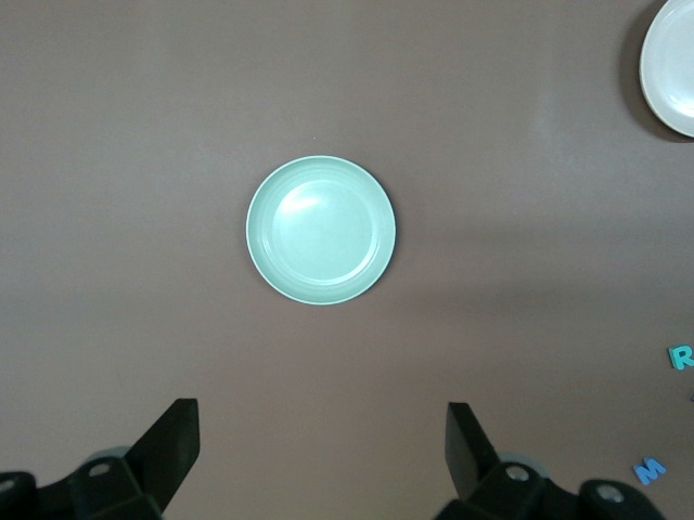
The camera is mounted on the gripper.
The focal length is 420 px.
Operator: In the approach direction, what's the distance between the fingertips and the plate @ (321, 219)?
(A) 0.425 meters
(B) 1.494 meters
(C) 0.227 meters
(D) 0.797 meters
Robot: A
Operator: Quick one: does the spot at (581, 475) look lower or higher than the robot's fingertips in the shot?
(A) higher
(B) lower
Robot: B
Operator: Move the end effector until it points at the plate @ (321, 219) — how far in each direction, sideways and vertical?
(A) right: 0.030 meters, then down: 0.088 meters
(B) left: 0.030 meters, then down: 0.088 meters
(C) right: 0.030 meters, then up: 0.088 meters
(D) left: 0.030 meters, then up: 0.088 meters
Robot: D
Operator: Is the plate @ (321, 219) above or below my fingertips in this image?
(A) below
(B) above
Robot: B
